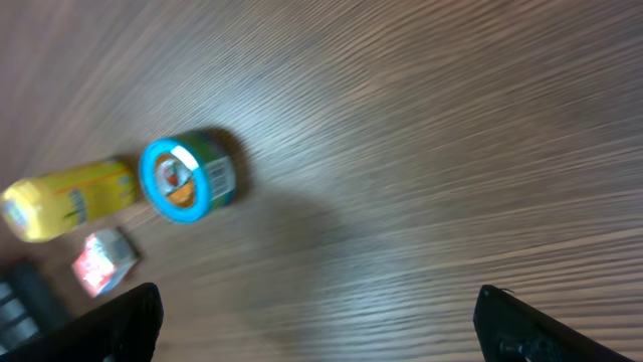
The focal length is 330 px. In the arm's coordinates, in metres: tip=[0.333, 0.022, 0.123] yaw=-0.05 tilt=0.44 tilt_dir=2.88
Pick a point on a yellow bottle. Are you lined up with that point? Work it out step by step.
Yellow bottle: at (54, 201)
Spot straight below the gripper: (406, 171)
Gap right in the image ≈ -0.274 m
Gap up in the image ≈ -0.043 m
Image right, in the arm's axes = (cos(yaw), sin(yaw)) = (cos(-0.05), sin(-0.05)) = (0.999, -0.050)
Image up, in the arm's axes = (-sin(yaw), cos(yaw)) = (0.050, 0.999)
Move = gap right · image right + gap up · image up = -0.274 · (0.999, -0.050) + (-0.043) · (0.050, 0.999) = (-0.276, -0.029) m
New position = tip + move = (0.333, 0.022) + (-0.276, -0.029) = (0.057, -0.007) m
Distance to move = √((-0.276)² + (-0.029)²) = 0.278 m
Lined up (within 0.02 m)? 0.278 ≥ 0.02, so no
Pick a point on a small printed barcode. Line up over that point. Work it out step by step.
Small printed barcode: at (219, 167)
Spot straight below the gripper: (406, 171)
Gap right in the image ≈ -0.143 m
Gap up in the image ≈ -0.012 m
Image right, in the arm's axes = (cos(yaw), sin(yaw)) = (cos(-0.05), sin(-0.05)) = (0.999, -0.050)
Image up, in the arm's axes = (-sin(yaw), cos(yaw)) = (0.050, 0.999)
Move = gap right · image right + gap up · image up = -0.143 · (0.999, -0.050) + (-0.012) · (0.050, 0.999) = (-0.143, -0.005) m
New position = tip + move = (0.333, 0.022) + (-0.143, -0.005) = (0.190, 0.017) m
Distance to move = √((-0.143)² + (-0.005)²) = 0.143 m
Lined up to begin with (within 0.02 m)? 0.143 ≥ 0.02, so no
